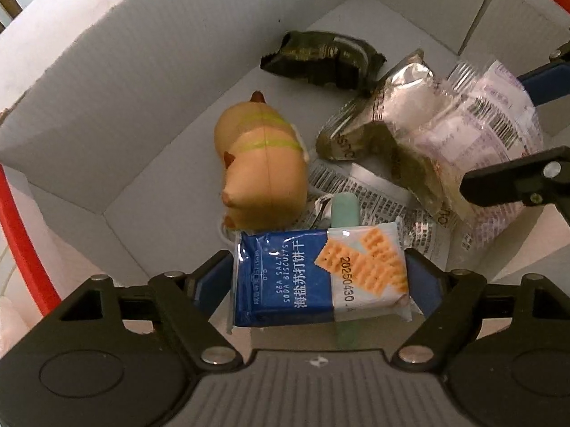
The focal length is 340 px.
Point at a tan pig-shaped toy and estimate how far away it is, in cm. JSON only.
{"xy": [260, 173], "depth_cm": 15.2}
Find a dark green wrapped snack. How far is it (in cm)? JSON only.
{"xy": [323, 58], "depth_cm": 19.1}
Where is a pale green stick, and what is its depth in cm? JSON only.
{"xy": [345, 208], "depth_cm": 16.7}
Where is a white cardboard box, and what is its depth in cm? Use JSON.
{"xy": [142, 24], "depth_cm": 13.3}
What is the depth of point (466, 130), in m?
0.132
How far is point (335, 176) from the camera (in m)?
0.192
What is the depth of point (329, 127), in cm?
20.9
